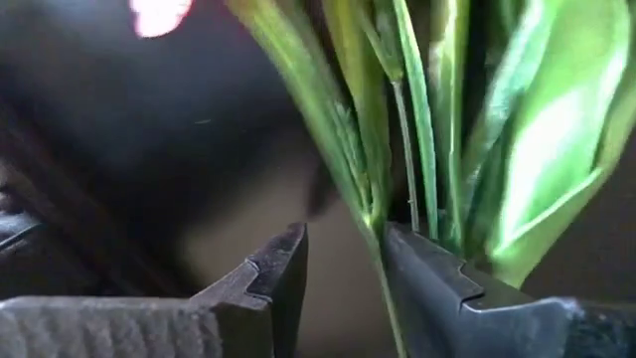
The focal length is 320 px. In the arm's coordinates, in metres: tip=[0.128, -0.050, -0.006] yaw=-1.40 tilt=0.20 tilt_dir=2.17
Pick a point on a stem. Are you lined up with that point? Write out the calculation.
Stem: pixel (398, 93)
Spot straight below the gripper: (350, 232)
Gap right in the picture ≈ 0.011 m
Gap up in the picture ≈ 0.049 m
Picture right, in the arm's axes = (cos(yaw), sin(yaw)) = (cos(-1.40), sin(-1.40)) = (0.170, -0.985)
Picture up, in the arm's axes = (-sin(yaw), cos(yaw)) = (0.985, 0.170)
Move = gap right × picture right + gap up × picture up = 0.011 × (0.170, -0.985) + 0.049 × (0.985, 0.170) = (0.050, -0.003) m
Goal = tip + move = (0.128, -0.050) + (0.050, -0.003) = (0.178, -0.053) m
Distance to move = √(0.050² + (-0.003)²) = 0.050 m
Lined up (within 0.02 m)? 0.050 ≥ 0.02, so no
